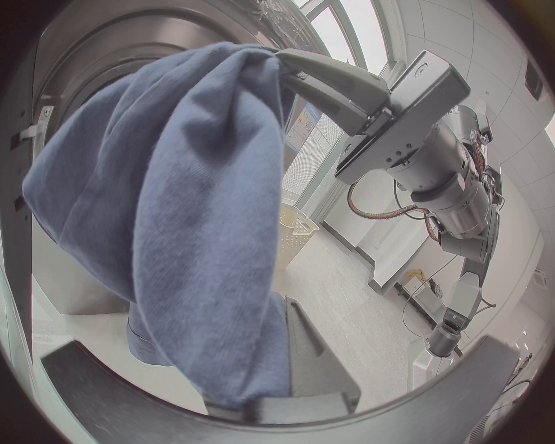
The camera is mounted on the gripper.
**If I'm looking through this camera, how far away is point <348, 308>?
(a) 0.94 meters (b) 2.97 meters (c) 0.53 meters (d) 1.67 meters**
(a) 0.94 meters

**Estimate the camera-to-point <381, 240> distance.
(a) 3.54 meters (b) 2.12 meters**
(b) 2.12 meters

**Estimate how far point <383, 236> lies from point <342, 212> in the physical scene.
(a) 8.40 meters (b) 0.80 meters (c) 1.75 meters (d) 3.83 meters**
(b) 0.80 meters

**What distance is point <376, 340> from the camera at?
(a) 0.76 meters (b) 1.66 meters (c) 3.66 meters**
(a) 0.76 meters

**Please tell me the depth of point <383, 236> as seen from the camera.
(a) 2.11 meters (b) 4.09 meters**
(a) 2.11 meters

